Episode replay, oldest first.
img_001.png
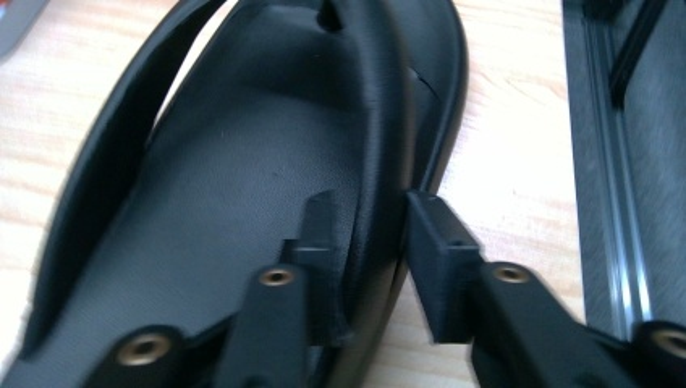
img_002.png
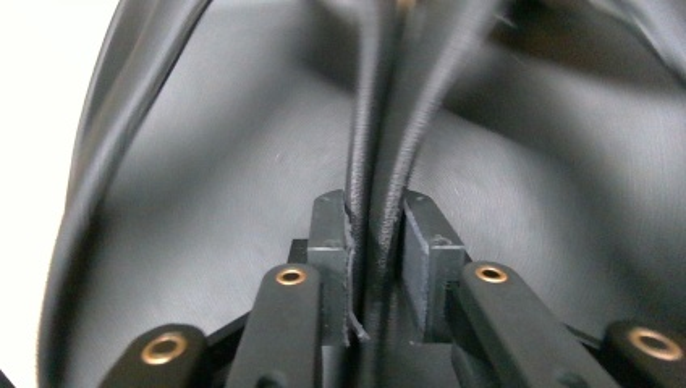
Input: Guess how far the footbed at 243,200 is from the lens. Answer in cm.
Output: 14.8
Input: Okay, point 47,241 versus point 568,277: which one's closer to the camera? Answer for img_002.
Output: point 568,277
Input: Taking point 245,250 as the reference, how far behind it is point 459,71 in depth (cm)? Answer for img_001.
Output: 4.3
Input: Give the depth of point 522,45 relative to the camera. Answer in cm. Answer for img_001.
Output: 19.1
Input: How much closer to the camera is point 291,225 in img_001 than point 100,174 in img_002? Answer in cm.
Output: 3.6
